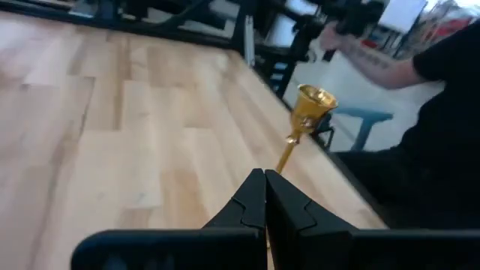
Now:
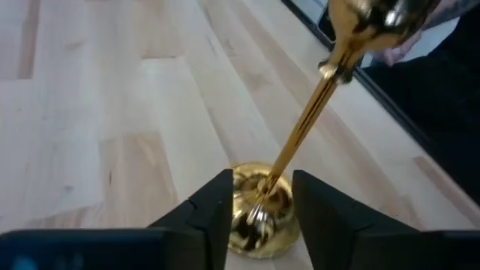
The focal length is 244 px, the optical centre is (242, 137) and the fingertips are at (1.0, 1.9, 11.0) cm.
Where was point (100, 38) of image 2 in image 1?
[160, 109]
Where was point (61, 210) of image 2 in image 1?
[141, 204]
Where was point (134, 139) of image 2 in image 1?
[181, 173]
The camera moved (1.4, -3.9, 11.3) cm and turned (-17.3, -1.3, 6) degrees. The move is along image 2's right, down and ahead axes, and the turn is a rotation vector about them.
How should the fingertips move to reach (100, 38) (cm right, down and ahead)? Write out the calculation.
In image 1: (160, 109)
Lens distortion: small
Without the rotation = (160, 109) rotated by (17.3, 1.3, -6) degrees = (153, 39)
Parallax in x = 153 - 100 = 53 px
Pixels from centre = 153 - 242 = -89 px
Depth = (focal length * move right - pixels from centre * move ahead) / parallax = (244 * 1.4 - (-89) * 11.3) / 53 = (341.6 - (-1005.7)) / 53 = 1347.3 / 53 = 25.4 cm
Right of the camera ~ -14.9 cm
Down from the camera ~ -10.5 cm
From the fingertips = (right, down, depth) - fingertips = (-14.9, -10.5, 25.4) - (1.0, 1.9, 11.0) = (-15.9, -12.4, 14.4) cm
Between the fingers? no
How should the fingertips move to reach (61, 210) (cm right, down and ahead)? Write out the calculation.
In image 1: (141, 204)
Lens distortion: small
Without the rotation = (141, 204) rotated by (17.3, 1.3, -6) degrees = (155, 138)
Parallax in x = 155 - 61 = 94 px
Pixels from centre = 155 - 242 = -87 px
Depth = (focal length * move right - pixels from centre * move ahead) / parallax = (244 * 1.4 - (-87) * 11.3) / 94 = (341.6 - (-983.1)) / 94 = 1324.7 / 94 = 14.1 cm
Right of the camera ~ -10.6 cm
Down from the camera ~ 4.3 cm
From the fingertips = (right, down, depth) - fingertips = (-10.6, 4.3, 14.1) - (1.0, 1.9, 11.0) = (-11.6, 2.4, 3.1) cm
Between the fingers? no
